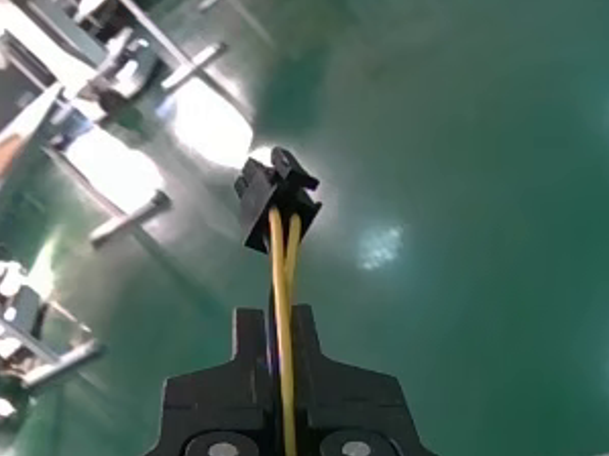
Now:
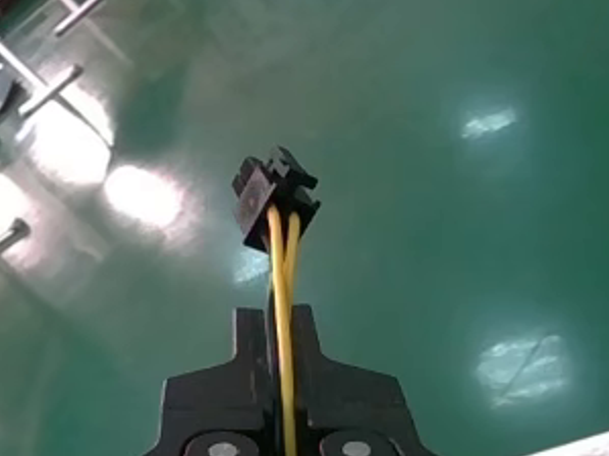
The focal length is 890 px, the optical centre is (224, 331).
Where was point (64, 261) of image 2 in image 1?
[204, 235]
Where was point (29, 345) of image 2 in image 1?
[166, 315]
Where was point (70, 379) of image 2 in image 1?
[206, 350]
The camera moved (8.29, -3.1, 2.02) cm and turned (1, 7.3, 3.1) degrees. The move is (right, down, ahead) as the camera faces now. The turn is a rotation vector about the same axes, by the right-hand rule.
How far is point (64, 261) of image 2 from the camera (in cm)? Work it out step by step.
In image 1: (204, 235)
Lens distortion: small
Without the rotation = (204, 235) rotated by (-1, -7.3, -3.1) degrees = (85, 254)
Parallax in x = 85 - 64 = 21 px
Pixels from centre = 85 - 224 = -139 px
Depth = (focal length × move right - pixels from centre × move ahead) / parallax = (890 × 8.29 - (-139) × 2.02) / 21 = (7378.1 - (-280.78)) / 21 = 7658.88 / 21 = 364.7 cm
